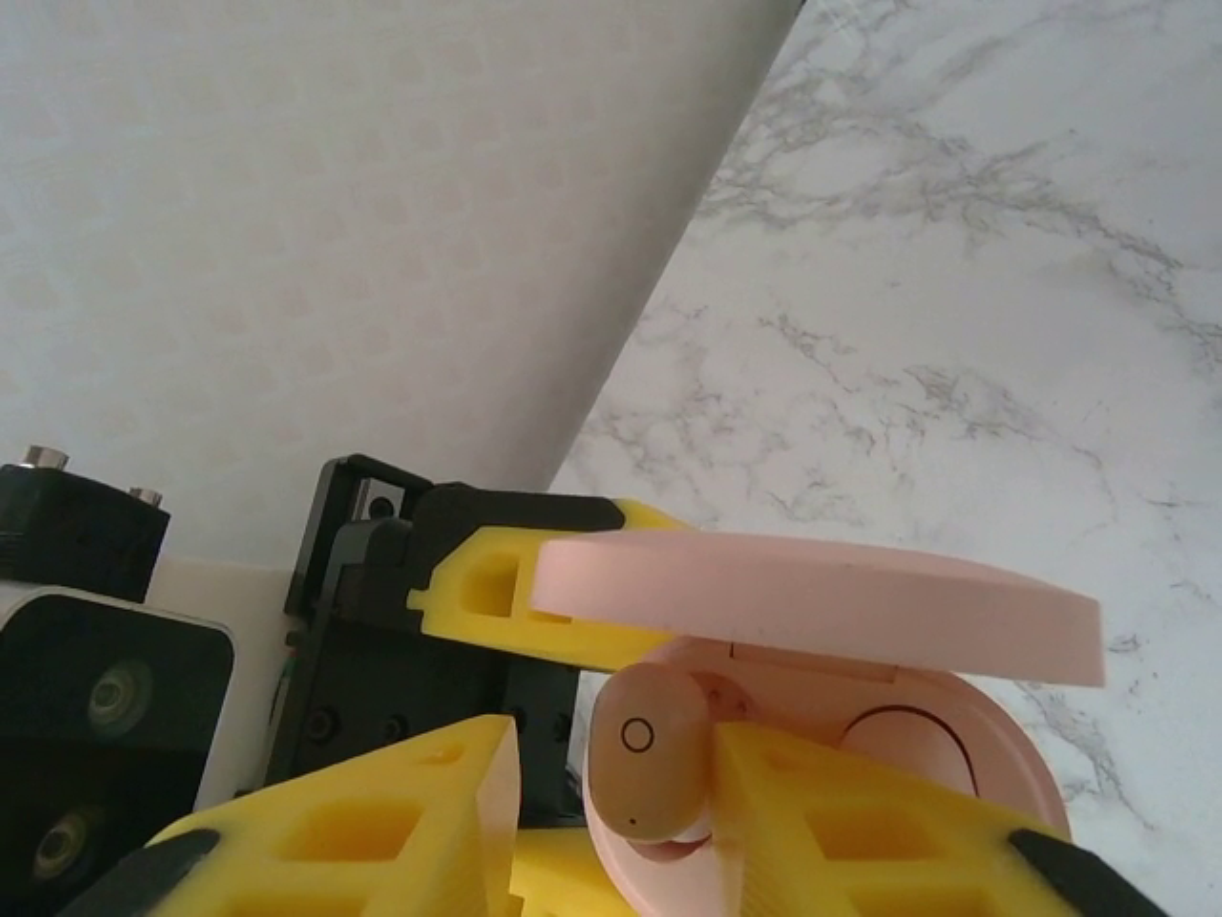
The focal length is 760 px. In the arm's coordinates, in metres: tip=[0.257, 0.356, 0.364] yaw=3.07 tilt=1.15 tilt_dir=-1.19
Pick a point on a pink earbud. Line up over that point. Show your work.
Pink earbud: at (646, 749)
Where the gripper would land: (614, 750)
Error right in the picture ~ 0.008 m
Error up in the picture ~ -0.001 m
Picture right, in the arm's axes = (cos(yaw), sin(yaw)) = (cos(3.07), sin(3.07)) = (-0.997, 0.072)
Picture up, in the arm's axes = (-sin(yaw), cos(yaw)) = (-0.072, -0.997)
Move = error right * picture right + error up * picture up = 0.008 * (-0.997, 0.072) + (-0.001) * (-0.072, -0.997) = (-0.008, 0.002) m
Goal = tip + move = (0.257, 0.356) + (-0.008, 0.002) = (0.249, 0.358) m
Length of the move = sqrt((-0.008)**2 + 0.002**2) = 0.008 m
Lined up to begin with (within 0.02 m)? 0.008 < 0.02, so yes
